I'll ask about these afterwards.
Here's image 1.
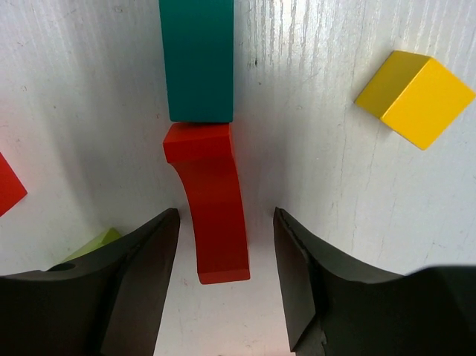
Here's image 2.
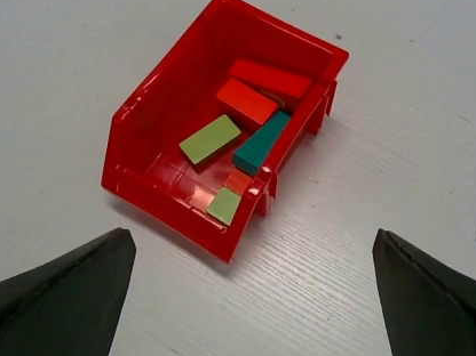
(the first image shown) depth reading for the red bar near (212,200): 12.8 centimetres.
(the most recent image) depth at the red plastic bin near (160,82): 34.4 centimetres.
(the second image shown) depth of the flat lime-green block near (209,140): 38.7 centimetres.
